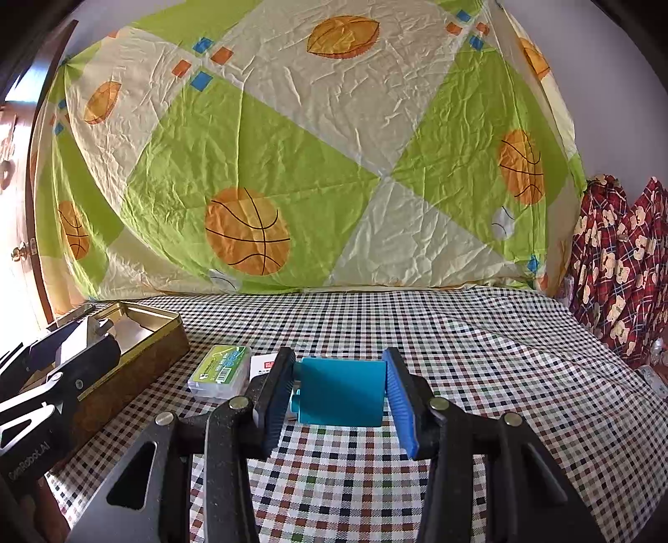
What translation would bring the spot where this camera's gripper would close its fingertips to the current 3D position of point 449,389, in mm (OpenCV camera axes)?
(114, 68, 101)

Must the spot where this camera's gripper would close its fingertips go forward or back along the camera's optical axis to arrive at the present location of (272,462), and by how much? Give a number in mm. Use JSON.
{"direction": "forward", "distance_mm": 32}

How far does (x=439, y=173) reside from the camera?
0.393 metres

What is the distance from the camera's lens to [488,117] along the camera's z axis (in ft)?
1.154

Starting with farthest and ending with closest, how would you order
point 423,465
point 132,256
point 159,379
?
1. point 132,256
2. point 159,379
3. point 423,465

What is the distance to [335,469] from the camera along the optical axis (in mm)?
157

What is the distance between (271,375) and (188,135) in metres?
0.465

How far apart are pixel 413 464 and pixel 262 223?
398mm

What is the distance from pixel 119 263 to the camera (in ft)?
1.420

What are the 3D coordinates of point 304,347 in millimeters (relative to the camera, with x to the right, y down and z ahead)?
(-42, 76, 319)

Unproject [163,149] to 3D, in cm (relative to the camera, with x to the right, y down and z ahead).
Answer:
(-32.3, -25.8, 34.6)

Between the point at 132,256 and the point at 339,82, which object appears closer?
the point at 339,82

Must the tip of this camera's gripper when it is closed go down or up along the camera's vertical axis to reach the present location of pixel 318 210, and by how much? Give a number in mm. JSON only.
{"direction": "up", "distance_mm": 164}

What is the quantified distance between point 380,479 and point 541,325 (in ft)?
1.178

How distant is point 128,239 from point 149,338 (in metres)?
0.346

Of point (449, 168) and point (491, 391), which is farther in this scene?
point (449, 168)

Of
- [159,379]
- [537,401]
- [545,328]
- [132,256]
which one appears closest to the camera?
[537,401]

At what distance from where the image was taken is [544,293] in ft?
1.440

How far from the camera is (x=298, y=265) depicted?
44.1 cm

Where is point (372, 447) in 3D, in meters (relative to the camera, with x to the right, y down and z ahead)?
(0.028, 0.128, 0.176)

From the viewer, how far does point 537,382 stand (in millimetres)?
211

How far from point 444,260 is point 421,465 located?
14.57 inches

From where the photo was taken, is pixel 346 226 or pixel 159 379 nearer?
pixel 159 379

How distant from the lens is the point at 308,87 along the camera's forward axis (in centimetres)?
33.6

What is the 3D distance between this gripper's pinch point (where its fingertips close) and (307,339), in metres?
0.217

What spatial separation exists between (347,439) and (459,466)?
16.0 cm

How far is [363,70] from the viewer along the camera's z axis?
0.327 m
